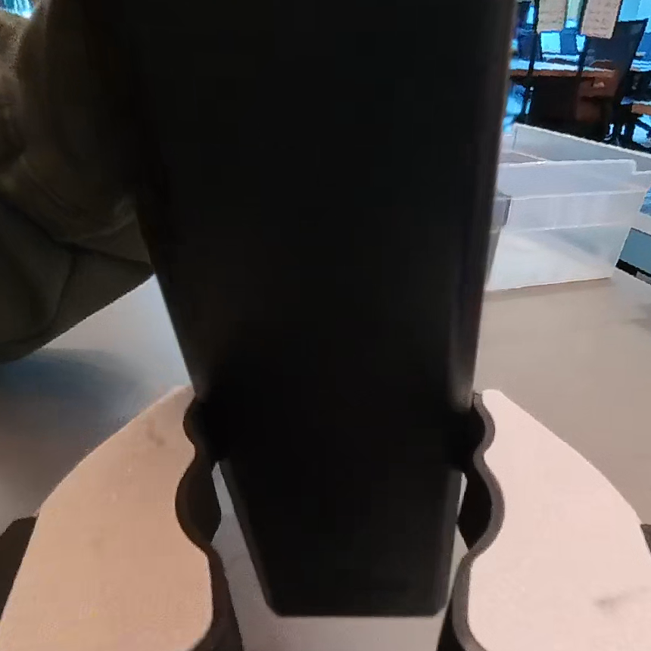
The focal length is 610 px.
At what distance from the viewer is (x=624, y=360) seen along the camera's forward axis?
0.409 m

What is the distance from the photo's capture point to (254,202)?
87mm

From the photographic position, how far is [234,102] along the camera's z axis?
0.261 feet

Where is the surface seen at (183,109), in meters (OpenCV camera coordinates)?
(-0.017, -0.025, 0.080)

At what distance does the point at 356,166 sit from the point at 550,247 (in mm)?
480

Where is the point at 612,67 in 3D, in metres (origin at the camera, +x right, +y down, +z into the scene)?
(1.605, -1.379, 3.658)

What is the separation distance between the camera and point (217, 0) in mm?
74

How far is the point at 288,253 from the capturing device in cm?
9.2

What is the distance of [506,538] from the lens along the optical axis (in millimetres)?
83

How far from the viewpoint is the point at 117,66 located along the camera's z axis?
0.257ft

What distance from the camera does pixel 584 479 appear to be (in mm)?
96

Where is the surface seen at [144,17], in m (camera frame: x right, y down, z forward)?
(-0.020, -0.033, 0.075)

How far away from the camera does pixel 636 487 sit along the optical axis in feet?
0.926
